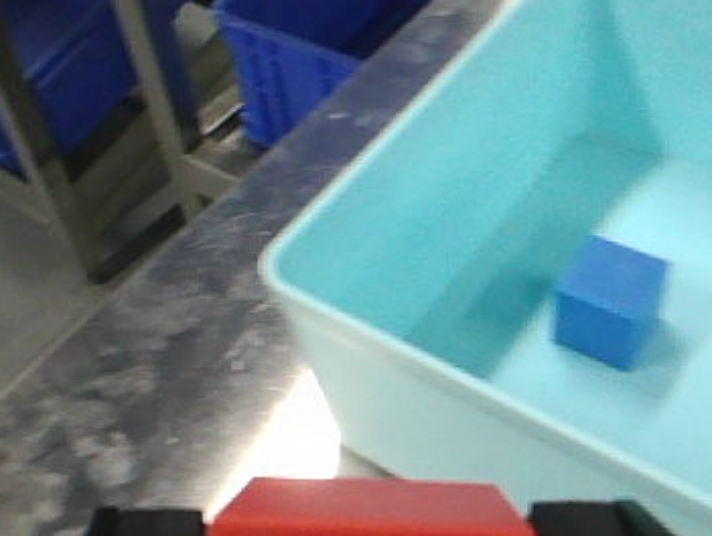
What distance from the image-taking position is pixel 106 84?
4.451 feet

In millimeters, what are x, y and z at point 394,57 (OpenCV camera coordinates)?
(21, -112, 539)

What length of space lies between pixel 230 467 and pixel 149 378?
0.189 feet

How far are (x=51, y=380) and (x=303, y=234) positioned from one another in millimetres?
140

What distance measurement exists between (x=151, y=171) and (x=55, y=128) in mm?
159

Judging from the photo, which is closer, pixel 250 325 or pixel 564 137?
pixel 250 325

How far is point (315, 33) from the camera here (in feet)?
3.701

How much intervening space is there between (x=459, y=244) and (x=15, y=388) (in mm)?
192

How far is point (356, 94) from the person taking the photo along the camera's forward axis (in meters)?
0.520

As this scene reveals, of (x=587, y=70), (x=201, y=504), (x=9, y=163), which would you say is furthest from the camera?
(x=9, y=163)

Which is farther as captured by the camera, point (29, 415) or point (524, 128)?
point (524, 128)

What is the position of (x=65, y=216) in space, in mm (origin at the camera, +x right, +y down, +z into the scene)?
(-381, -68, 1334)

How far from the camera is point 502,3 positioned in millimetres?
563

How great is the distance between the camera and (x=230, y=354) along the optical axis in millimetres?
407

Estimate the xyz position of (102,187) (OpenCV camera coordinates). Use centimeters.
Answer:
(-34.3, -10.9, 137.2)

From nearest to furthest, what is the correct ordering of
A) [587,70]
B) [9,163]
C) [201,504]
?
[201,504]
[587,70]
[9,163]

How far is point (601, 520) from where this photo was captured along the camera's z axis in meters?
0.108

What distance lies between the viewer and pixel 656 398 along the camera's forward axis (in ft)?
1.249

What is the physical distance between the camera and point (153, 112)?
3.589 feet

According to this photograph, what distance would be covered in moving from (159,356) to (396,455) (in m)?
0.120

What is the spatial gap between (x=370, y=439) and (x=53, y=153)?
3.359ft

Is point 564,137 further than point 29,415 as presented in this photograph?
Yes

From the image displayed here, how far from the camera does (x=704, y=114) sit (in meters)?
0.438
